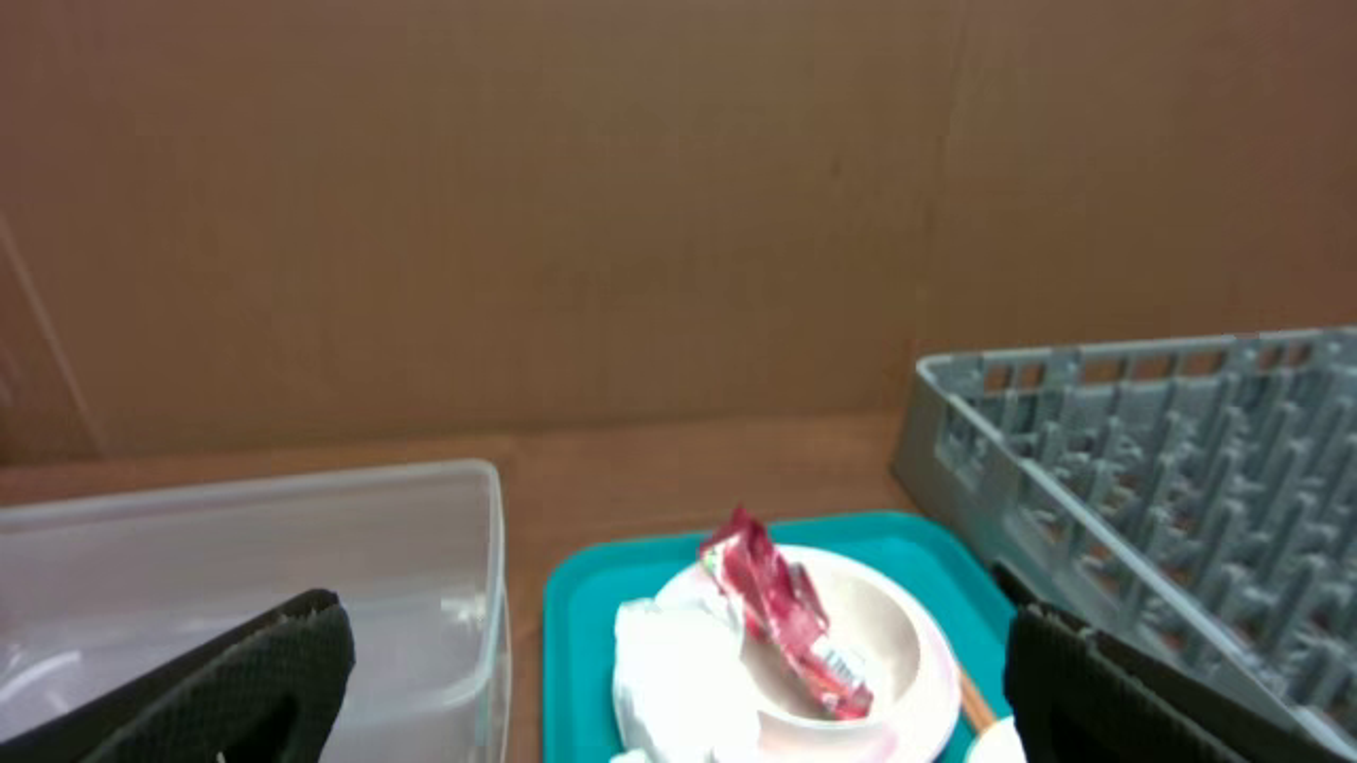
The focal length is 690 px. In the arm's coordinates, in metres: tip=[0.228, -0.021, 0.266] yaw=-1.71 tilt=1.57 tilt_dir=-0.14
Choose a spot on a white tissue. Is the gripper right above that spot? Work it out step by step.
White tissue: pixel (685, 708)
Going straight down, the gripper lands: below the picture
Offset right in the picture ≈ 0.008 m
Offset up in the picture ≈ 0.162 m
Picture right, in the arm's axes = (cos(yaw), sin(yaw)) = (cos(-1.71), sin(-1.71)) = (-0.139, -0.990)
Picture up, in the arm's axes = (-sin(yaw), cos(yaw)) = (0.990, -0.139)
Move = offset right × picture right + offset up × picture up = 0.008 × (-0.139, -0.990) + 0.162 × (0.990, -0.139) = (0.159, -0.030) m
New position = tip + move = (0.228, -0.021) + (0.159, -0.030) = (0.387, -0.051) m
Length of the move = √(0.159² + (-0.030)²) = 0.162 m
Lined up (within 0.02 m)? 0.162 ≥ 0.02, so no
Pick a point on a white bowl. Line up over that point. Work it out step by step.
White bowl: pixel (883, 624)
Going straight down, the gripper lands: below the picture
Offset right in the picture ≈ 0.127 m
Offset up in the picture ≈ 0.236 m
Picture right, in the arm's axes = (cos(yaw), sin(yaw)) = (cos(-1.71), sin(-1.71)) = (-0.139, -0.990)
Picture up, in the arm's axes = (-sin(yaw), cos(yaw)) = (0.990, -0.139)
Move = offset right × picture right + offset up × picture up = 0.127 × (-0.139, -0.990) + 0.236 × (0.990, -0.139) = (0.216, -0.159) m
New position = tip + move = (0.228, -0.021) + (0.216, -0.159) = (0.444, -0.180) m
Length of the move = √(0.216² + (-0.159)²) = 0.268 m
Lined up before the move (within 0.02 m)? 0.268 ≥ 0.02, so no
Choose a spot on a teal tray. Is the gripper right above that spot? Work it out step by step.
Teal tray: pixel (615, 573)
Going straight down, the gripper lands: below the picture
Offset right in the picture ≈ -0.041 m
Offset up in the picture ≈ 0.313 m
Picture right, in the arm's axes = (cos(yaw), sin(yaw)) = (cos(-1.71), sin(-1.71)) = (-0.139, -0.990)
Picture up, in the arm's axes = (-sin(yaw), cos(yaw)) = (0.990, -0.139)
Move = offset right × picture right + offset up × picture up = -0.041 × (-0.139, -0.990) + 0.313 × (0.990, -0.139) = (0.316, -0.003) m
New position = tip + move = (0.228, -0.021) + (0.316, -0.003) = (0.544, -0.024) m
Length of the move = √(0.316² + (-0.003)²) = 0.316 m
Lined up (within 0.02 m)? 0.316 ≥ 0.02, so no
